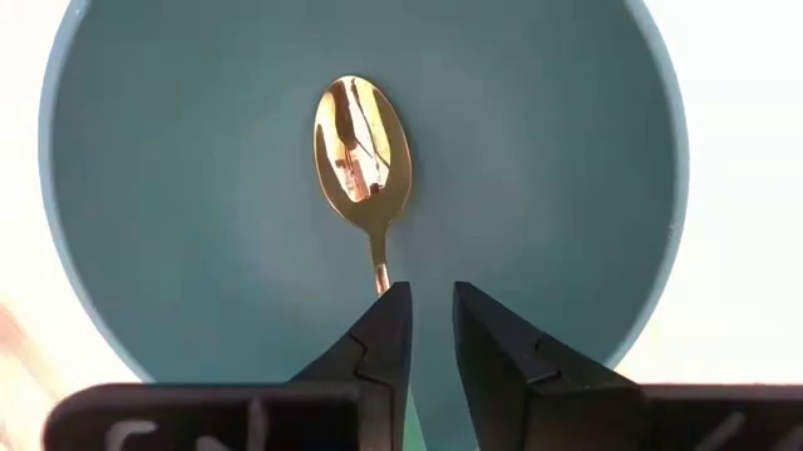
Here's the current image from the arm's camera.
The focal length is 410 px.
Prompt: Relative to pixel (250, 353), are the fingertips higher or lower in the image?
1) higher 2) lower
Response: 1) higher

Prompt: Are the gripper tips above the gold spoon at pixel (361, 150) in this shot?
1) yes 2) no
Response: 2) no

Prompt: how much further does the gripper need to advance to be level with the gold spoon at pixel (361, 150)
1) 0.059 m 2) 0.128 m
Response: 1) 0.059 m

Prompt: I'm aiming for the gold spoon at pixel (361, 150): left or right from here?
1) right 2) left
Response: 2) left

